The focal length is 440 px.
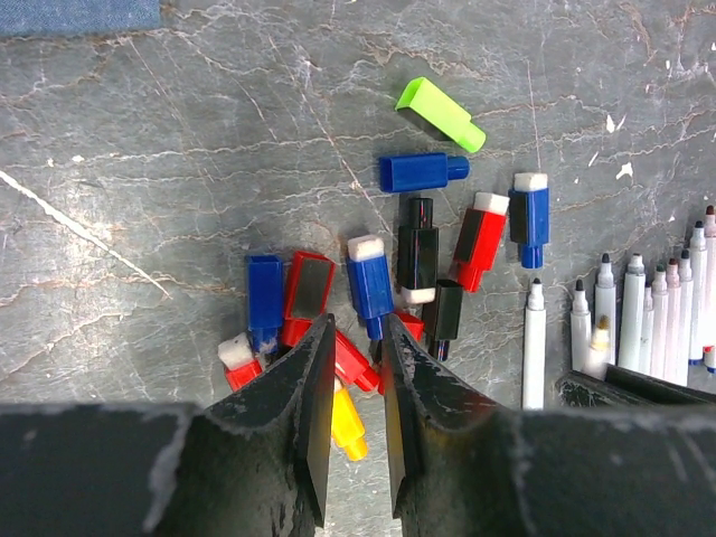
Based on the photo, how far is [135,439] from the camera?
0.03 metres

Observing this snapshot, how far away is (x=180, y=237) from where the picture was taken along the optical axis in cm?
14.6

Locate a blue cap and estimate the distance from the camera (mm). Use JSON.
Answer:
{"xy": [423, 171], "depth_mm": 159}

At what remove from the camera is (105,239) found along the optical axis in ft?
0.45

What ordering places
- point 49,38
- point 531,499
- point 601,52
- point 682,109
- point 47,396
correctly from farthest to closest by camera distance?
point 682,109
point 601,52
point 47,396
point 49,38
point 531,499

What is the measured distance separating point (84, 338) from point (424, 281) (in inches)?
4.72

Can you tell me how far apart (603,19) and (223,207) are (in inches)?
7.00

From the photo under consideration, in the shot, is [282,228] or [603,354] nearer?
[282,228]

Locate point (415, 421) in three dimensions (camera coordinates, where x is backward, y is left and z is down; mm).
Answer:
(-66, -8, 23)

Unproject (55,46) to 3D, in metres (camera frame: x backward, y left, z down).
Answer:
(-0.122, 0.088, -0.063)

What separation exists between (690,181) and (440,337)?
0.550 ft

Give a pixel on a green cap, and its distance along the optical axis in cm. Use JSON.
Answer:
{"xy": [442, 113], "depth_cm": 15.5}

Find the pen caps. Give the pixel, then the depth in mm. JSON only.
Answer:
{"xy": [370, 280], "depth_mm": 161}

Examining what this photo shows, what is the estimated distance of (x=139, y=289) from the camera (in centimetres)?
14.5

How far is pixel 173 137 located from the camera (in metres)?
0.14

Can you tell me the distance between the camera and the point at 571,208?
0.20 m

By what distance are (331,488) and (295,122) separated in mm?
152

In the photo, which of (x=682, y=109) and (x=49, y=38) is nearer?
(x=49, y=38)

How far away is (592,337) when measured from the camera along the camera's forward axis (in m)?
0.21

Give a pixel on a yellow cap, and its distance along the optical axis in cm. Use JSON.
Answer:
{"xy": [348, 429], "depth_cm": 17.2}

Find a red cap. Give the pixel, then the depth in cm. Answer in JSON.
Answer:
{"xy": [354, 364], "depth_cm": 16.5}

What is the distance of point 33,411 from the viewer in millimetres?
35
